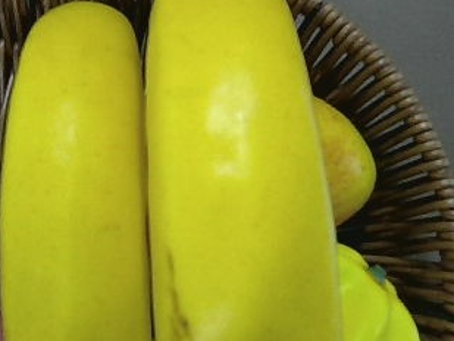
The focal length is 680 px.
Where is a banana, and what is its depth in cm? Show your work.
Location: (244, 260)
Opposite edges: (149, 211), (328, 198)
Apparent size = √((328 - 149)² + (211 - 198)²) = 179 px
True size ≈ 4.0 cm
Distance = focal length × true size / apparent size = 680 × 4.0 / 179 = 15.2 cm
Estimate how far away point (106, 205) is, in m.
0.165
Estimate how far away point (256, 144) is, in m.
0.148
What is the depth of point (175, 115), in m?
0.157
